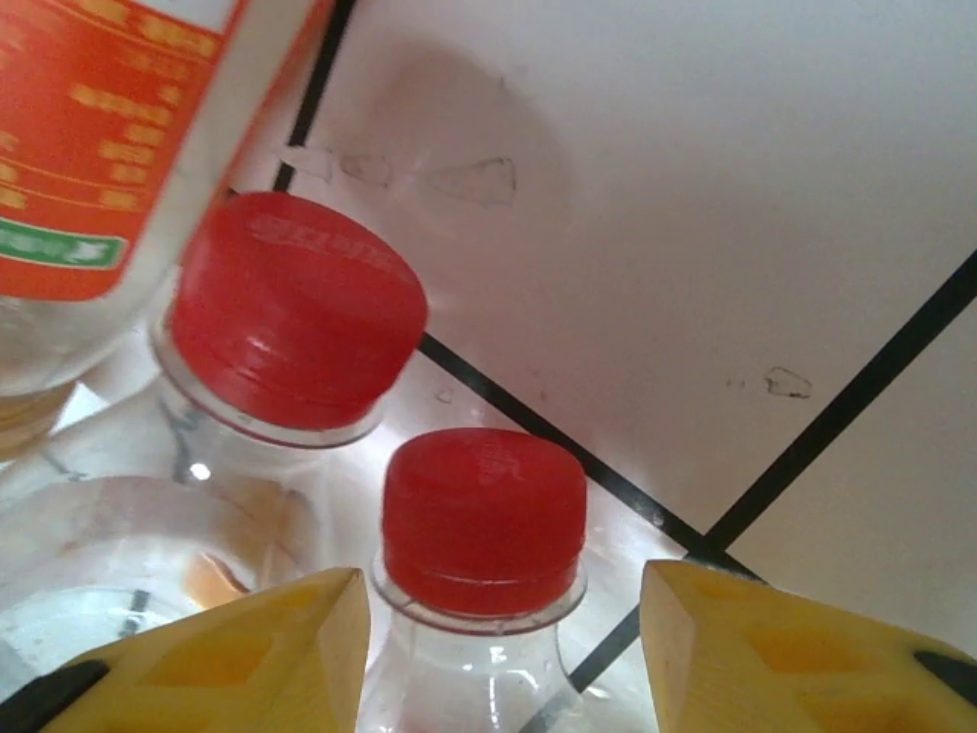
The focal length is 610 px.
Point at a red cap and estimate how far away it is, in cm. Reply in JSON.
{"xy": [299, 313], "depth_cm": 6.5}
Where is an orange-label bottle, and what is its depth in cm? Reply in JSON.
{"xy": [103, 77], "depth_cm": 6.4}
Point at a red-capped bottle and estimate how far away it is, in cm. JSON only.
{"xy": [477, 573], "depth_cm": 7.9}
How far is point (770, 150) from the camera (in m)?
0.080
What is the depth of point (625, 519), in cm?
10.4
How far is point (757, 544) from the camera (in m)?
0.095
